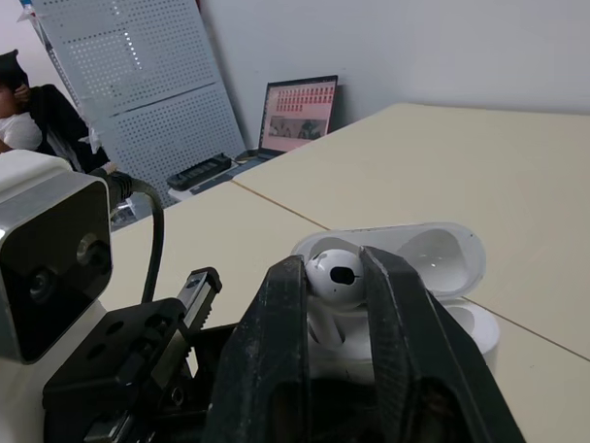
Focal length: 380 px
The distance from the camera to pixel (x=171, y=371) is 11.6 centimeters.
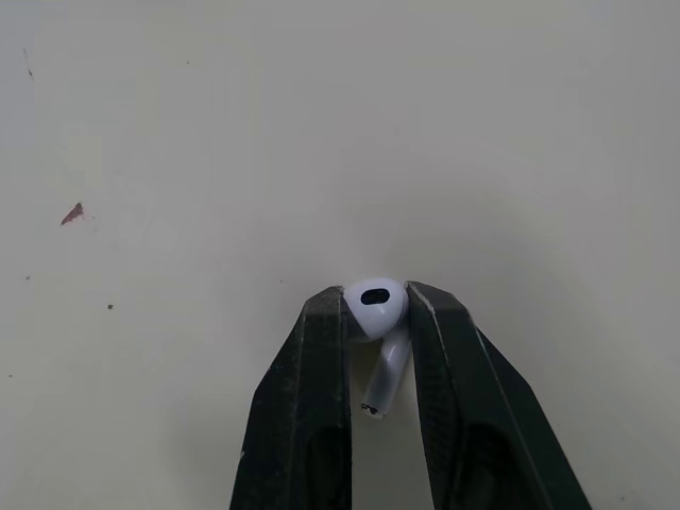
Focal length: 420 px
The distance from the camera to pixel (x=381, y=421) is 9.7 centimeters.
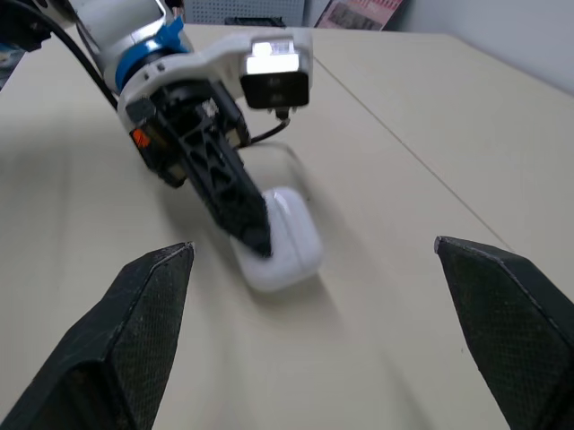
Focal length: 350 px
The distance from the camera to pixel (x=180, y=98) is 17.5 centimeters.
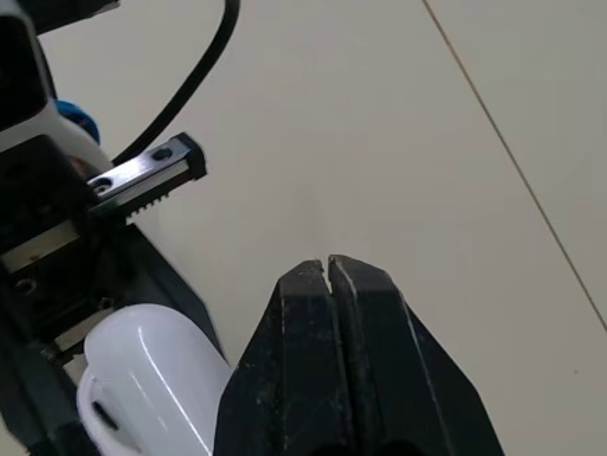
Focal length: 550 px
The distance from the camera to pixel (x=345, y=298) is 7.9 centimeters.
